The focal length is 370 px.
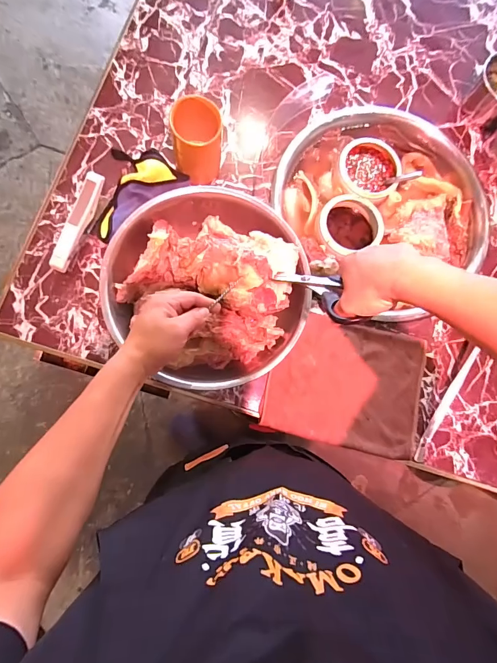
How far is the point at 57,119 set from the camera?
1.544m

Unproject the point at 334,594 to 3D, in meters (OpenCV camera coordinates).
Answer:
(0.055, 0.171, 0.239)

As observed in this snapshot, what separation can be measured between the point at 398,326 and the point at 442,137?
40.7 centimetres

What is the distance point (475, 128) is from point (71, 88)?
5.251ft

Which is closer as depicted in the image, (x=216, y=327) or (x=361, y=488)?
(x=216, y=327)

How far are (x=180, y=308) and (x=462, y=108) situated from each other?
76.0cm

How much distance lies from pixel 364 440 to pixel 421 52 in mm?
816

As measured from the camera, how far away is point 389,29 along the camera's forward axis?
2.584ft

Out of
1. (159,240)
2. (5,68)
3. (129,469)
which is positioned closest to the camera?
(159,240)

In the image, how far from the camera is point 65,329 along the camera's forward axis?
0.637m

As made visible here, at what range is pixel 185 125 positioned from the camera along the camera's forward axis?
1.970 ft

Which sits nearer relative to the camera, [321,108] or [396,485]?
[321,108]

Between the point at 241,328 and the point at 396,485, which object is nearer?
the point at 241,328

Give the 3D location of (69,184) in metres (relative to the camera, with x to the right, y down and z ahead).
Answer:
(-0.328, -0.269, 0.674)

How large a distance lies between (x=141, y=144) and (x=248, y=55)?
29.3cm

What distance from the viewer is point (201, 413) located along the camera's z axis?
133.5cm

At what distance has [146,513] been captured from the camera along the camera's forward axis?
14.14 inches

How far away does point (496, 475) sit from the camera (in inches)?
26.62

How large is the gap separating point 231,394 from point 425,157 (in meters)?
0.611

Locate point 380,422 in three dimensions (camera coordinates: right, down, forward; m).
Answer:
(0.238, 0.164, 0.664)

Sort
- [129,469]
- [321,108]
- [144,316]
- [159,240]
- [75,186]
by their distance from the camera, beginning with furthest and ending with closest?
1. [129,469]
2. [321,108]
3. [75,186]
4. [159,240]
5. [144,316]

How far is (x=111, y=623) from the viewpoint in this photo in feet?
0.807

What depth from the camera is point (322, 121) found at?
74.1 centimetres
